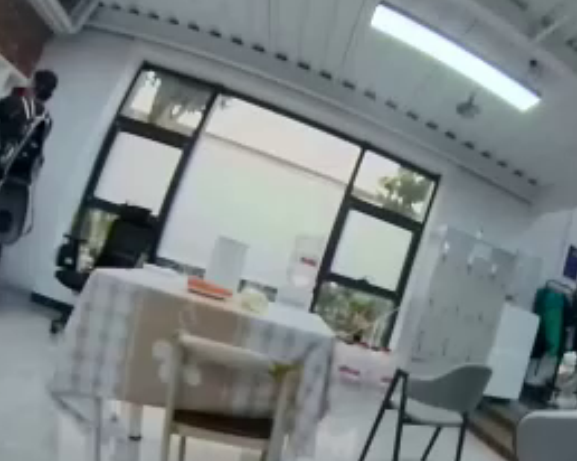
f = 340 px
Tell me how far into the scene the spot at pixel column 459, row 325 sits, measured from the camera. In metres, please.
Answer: 2.785 m.
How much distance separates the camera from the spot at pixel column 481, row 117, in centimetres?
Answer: 286.3 cm.
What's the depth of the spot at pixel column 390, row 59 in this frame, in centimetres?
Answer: 281.7 cm.
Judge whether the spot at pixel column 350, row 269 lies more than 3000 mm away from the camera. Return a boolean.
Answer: True
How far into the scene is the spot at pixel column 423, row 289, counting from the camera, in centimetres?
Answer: 297.0 cm.
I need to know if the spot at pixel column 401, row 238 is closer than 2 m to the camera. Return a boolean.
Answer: False
